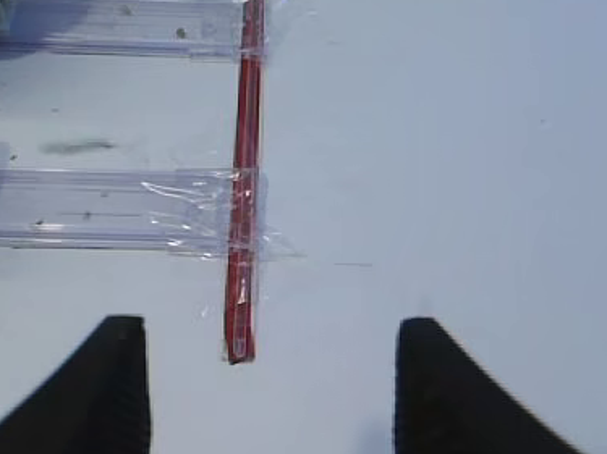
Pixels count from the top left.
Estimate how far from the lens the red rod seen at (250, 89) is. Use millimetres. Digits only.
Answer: 373
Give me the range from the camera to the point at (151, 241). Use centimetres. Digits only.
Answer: 33
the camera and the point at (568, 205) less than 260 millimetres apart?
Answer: no
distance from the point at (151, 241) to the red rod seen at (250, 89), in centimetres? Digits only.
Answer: 9
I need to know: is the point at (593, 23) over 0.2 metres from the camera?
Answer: yes
